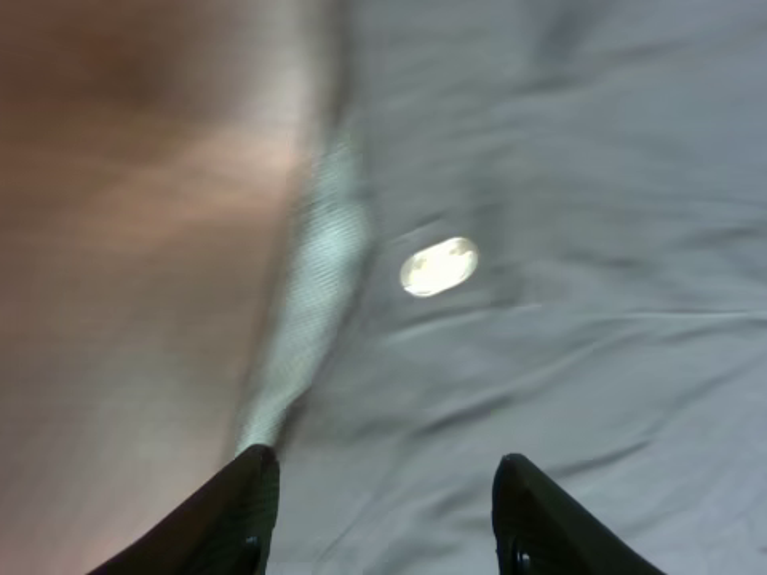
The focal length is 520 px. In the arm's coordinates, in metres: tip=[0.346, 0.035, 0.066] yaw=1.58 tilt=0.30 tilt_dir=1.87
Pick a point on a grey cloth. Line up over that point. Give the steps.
Grey cloth: at (646, 141)
Going straight down, the gripper lands at: (318, 311)
Error right in the image ≈ 0.112 m
Error up in the image ≈ 0.050 m
Image right, in the arm's axes = (cos(yaw), sin(yaw)) = (cos(1.58), sin(1.58)) = (-0.009, 1.000)
Image up, in the arm's axes = (-sin(yaw), cos(yaw)) = (-1.000, -0.009)
Move = error right × image right + error up × image up = 0.112 × (-0.009, 1.000) + 0.050 × (-1.000, -0.009) = (-0.051, 0.112) m
Goal = tip + move = (0.346, 0.035) + (-0.051, 0.112) = (0.295, 0.147) m
Length of the move = √((-0.051)² + 0.112²) = 0.123 m
Lined up before the move (within 0.02 m)? 0.123 ≥ 0.02, so no
